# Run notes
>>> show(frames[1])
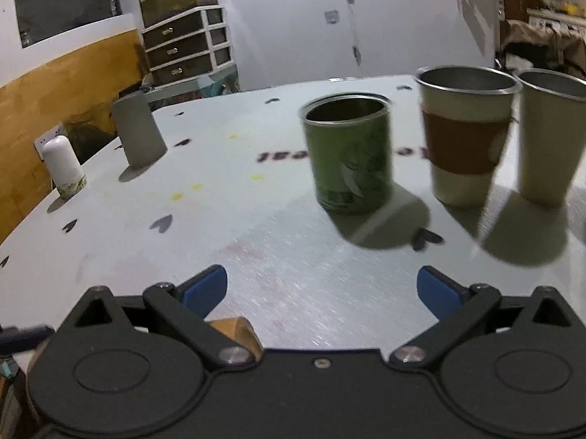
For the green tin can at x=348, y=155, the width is 64 mm.
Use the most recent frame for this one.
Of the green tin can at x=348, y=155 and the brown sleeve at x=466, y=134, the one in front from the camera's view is the brown sleeve.
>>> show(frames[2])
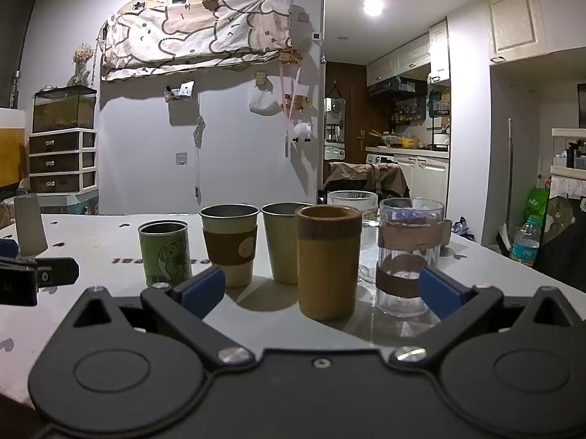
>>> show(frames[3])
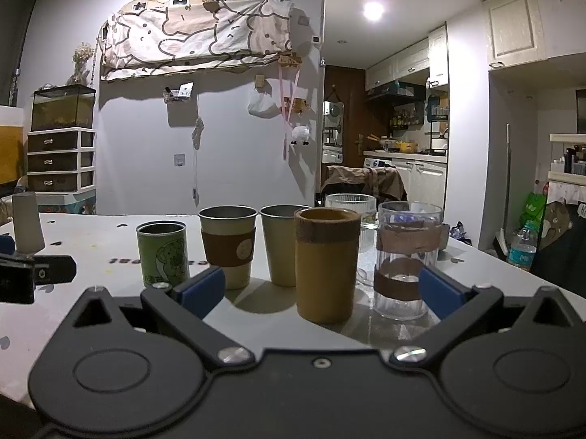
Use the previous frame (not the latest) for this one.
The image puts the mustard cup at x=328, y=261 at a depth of 295 mm.
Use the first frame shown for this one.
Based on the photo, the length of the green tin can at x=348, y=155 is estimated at 105 mm.
